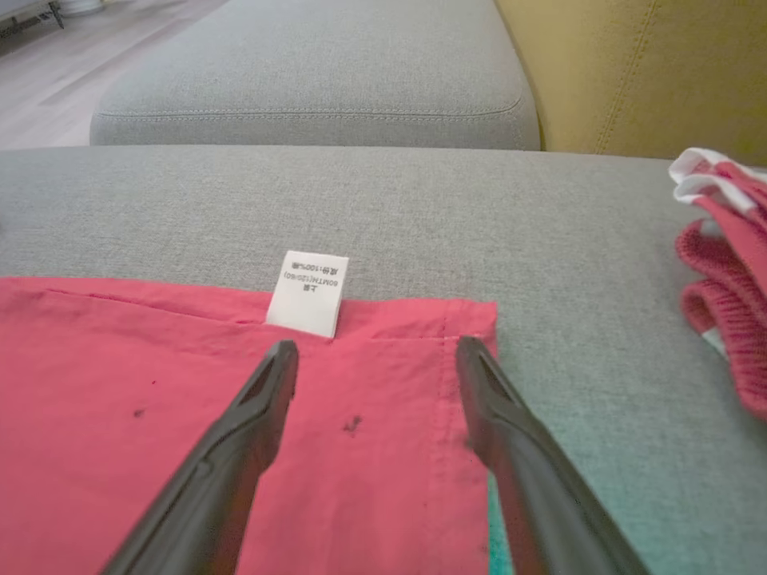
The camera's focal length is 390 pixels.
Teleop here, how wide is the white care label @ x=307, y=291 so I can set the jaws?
About 2.7 centimetres across.
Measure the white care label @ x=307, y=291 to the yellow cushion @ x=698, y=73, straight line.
Looks like 38.1 centimetres.
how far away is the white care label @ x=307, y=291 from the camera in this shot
15.3 centimetres, roughly.
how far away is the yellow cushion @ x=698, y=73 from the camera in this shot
The camera is 30.7 centimetres from the yellow cushion @ x=698, y=73.
